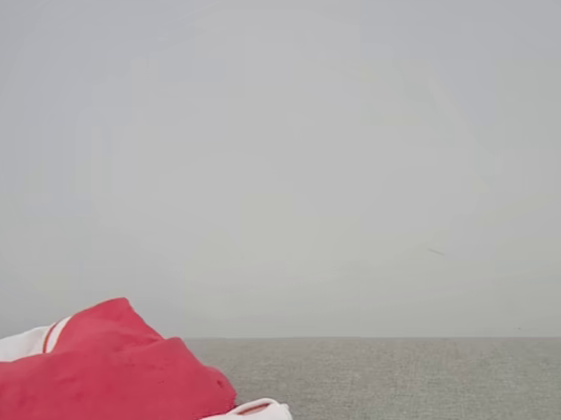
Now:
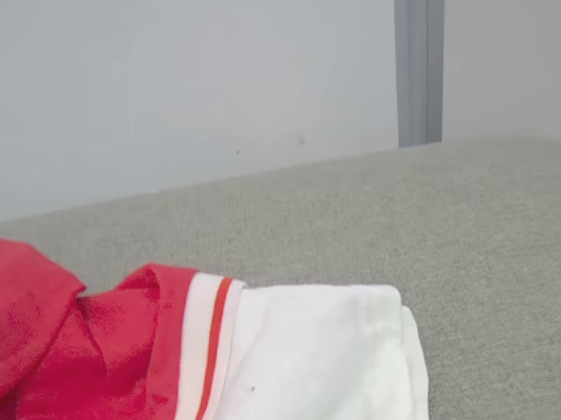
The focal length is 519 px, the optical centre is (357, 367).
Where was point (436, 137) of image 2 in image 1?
out of view
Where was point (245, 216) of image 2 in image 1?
out of view
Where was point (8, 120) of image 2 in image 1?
[319, 247]
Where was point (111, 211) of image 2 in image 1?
[425, 350]
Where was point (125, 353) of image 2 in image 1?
out of view
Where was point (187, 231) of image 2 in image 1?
[512, 389]
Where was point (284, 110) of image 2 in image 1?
[558, 278]
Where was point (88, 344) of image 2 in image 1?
out of view
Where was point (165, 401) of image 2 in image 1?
out of view
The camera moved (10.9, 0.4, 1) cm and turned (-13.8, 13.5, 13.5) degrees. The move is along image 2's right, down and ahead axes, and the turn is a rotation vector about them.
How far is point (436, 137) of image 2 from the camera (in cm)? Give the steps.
Match in image 1: out of view, so can't triangulate
Estimated depth: about 57.7 cm
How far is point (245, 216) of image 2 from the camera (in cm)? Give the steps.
Match in image 1: out of view, so can't triangulate
Estimated depth: about 30.6 cm
